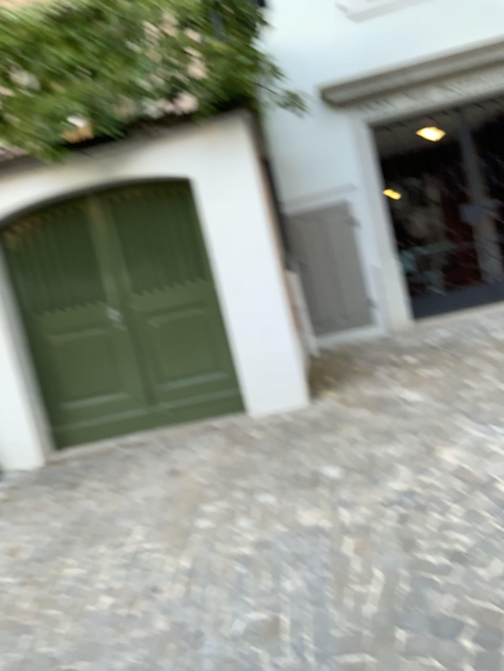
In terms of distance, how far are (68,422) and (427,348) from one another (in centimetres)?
285

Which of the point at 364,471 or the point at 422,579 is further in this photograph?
the point at 364,471

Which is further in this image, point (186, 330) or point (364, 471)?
point (186, 330)

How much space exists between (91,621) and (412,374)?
100 inches

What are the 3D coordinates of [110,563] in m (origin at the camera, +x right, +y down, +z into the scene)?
(-0.64, 1.07, 2.57)

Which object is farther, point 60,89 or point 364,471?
point 60,89

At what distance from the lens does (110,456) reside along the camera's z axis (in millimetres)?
3934

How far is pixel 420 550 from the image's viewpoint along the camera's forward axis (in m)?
2.12

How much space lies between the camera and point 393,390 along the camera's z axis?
3.70 metres

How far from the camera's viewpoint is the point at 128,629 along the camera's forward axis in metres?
2.10

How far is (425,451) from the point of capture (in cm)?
281

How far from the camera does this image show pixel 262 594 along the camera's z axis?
6.90 ft

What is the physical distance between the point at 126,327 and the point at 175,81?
5.89 feet

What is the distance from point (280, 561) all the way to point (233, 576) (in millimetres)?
197

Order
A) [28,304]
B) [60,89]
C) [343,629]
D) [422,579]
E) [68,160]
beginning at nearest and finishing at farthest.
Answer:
[343,629] → [422,579] → [60,89] → [68,160] → [28,304]

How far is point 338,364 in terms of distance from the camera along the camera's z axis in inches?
181

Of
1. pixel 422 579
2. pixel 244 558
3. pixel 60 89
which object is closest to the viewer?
pixel 422 579

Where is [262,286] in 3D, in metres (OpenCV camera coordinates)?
(0.08, -0.30, 4.02)

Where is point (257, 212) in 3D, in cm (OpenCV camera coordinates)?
(5, -81, 397)

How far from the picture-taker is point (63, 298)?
14.3ft

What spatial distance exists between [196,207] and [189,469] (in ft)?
5.99

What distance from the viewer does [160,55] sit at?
362 cm

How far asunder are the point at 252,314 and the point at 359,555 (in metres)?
2.14
